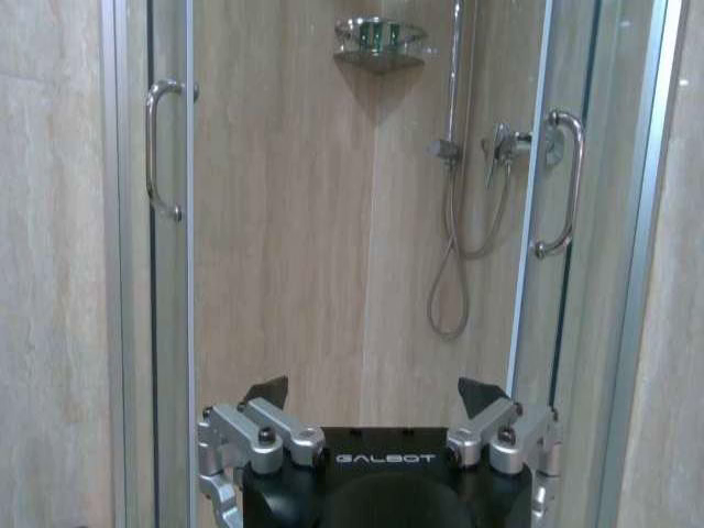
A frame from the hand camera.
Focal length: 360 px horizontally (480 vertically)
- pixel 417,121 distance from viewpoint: 121 centimeters.
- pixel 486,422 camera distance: 14 centimeters.
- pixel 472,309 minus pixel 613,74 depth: 30 centimeters.
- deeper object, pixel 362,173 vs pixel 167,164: Pixel 362,173.
